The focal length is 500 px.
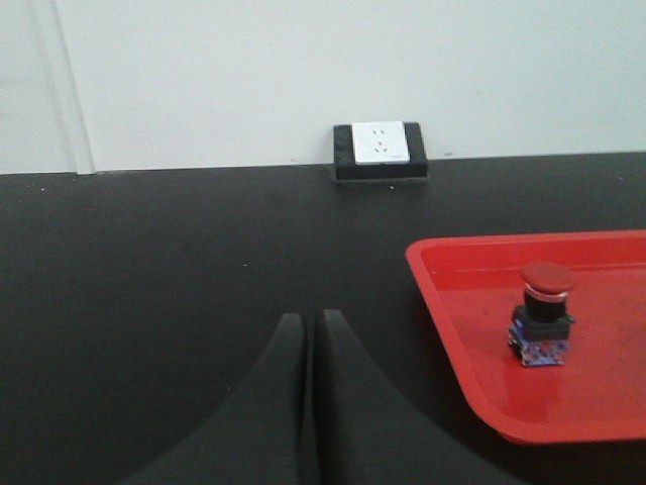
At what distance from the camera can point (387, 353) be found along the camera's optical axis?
41.6 cm

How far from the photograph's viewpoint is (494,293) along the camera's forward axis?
491 mm

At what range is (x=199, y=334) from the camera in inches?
17.86

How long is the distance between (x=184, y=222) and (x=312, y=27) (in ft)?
1.220

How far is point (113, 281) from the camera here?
0.545 m

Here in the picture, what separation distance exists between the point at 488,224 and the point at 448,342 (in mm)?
302

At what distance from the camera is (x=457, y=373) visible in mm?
348

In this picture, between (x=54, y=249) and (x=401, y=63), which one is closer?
(x=54, y=249)

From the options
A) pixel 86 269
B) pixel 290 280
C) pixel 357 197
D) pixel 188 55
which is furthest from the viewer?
pixel 188 55

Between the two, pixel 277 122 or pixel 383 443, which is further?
pixel 277 122

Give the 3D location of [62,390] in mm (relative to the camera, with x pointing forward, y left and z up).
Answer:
(396, 199, -133)

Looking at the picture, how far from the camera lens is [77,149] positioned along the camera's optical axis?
0.868m

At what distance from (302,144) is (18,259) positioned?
46.6 cm

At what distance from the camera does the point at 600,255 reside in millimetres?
531

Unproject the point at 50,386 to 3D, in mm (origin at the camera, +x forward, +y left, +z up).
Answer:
(400, 210, -131)

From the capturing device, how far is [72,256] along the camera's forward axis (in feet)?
1.972

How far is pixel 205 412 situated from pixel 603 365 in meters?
0.309

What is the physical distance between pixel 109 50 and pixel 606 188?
789mm

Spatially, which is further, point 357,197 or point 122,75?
point 122,75

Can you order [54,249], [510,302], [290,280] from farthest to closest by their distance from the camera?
[54,249], [290,280], [510,302]

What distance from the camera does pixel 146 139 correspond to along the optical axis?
86.6cm

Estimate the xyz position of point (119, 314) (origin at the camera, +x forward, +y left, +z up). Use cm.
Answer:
(48.7, 18.9, -9.1)

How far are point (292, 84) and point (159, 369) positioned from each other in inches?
21.71
